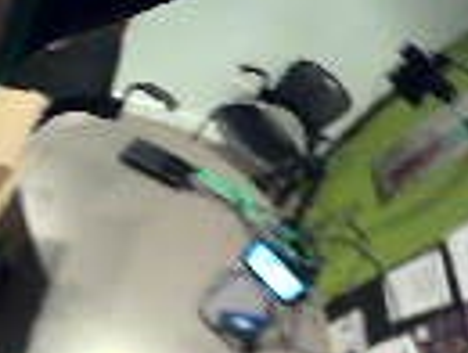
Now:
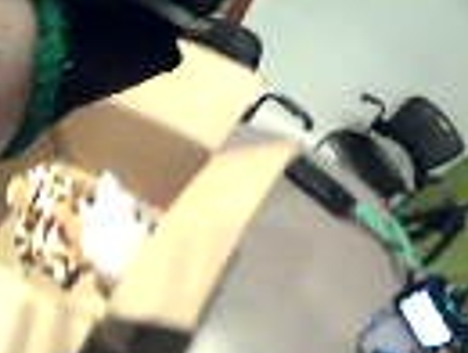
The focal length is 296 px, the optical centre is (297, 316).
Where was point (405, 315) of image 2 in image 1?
[256, 273]
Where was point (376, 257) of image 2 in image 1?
[222, 221]
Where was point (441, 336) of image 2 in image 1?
[291, 287]
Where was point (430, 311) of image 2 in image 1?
[272, 263]
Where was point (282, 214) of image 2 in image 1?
[114, 197]
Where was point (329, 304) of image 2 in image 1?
[167, 275]
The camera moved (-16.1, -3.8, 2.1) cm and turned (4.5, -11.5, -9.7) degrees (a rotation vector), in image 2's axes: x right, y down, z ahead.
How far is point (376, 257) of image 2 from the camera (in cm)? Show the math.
Same point in image 1: (222, 221)
Lens distortion: too large to triangulate
Depth ≈ 58.0 cm
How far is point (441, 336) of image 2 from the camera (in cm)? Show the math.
Same point in image 1: (291, 287)
Lens distortion: too large to triangulate
Depth ≈ 49.7 cm
